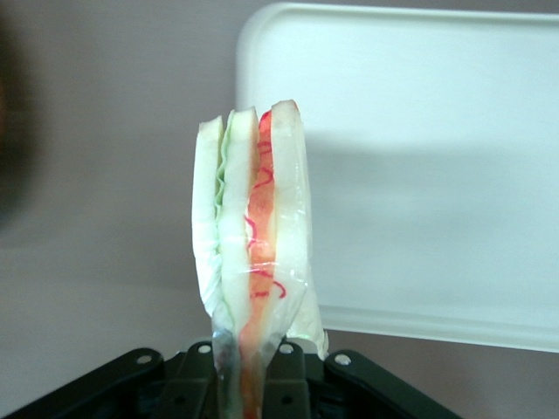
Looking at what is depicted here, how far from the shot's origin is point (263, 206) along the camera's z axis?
0.142 m

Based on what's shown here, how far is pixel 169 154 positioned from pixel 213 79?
7.3 cm

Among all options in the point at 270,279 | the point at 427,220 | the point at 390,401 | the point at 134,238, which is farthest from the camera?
the point at 134,238

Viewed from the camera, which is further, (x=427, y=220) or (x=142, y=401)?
(x=427, y=220)

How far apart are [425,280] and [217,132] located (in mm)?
235

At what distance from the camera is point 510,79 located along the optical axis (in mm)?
240

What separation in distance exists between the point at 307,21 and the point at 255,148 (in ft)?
0.462

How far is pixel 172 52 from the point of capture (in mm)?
258

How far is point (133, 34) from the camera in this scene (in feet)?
0.840

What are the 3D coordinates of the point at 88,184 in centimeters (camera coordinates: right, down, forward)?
(-17.4, -2.7, 30.3)

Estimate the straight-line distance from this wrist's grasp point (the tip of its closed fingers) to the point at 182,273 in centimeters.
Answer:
18.6

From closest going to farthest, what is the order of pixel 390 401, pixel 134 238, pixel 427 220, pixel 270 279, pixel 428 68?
pixel 390 401 < pixel 270 279 < pixel 428 68 < pixel 427 220 < pixel 134 238

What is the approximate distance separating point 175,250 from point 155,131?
0.111 metres

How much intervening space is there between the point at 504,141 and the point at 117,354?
0.429m

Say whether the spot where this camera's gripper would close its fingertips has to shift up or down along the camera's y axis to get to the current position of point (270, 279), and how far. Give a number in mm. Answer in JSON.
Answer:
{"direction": "up", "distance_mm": 26}

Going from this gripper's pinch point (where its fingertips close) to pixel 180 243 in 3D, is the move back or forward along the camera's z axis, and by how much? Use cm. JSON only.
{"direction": "forward", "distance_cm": 15.4}

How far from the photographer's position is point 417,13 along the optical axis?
231mm

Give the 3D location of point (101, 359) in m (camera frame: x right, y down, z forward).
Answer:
(-0.204, 0.165, 0.382)

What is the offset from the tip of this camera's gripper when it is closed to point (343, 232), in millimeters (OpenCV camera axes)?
(66, -36, 130)

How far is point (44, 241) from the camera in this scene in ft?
1.085

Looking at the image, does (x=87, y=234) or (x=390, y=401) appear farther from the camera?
(x=87, y=234)

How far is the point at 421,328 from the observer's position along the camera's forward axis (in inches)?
12.60

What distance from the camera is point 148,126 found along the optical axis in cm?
28.0

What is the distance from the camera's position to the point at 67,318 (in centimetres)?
36.4

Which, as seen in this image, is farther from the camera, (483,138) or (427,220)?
(427,220)

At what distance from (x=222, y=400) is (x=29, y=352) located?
1.287ft

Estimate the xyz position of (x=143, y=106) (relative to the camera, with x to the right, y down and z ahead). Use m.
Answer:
(-0.113, -0.087, 0.275)
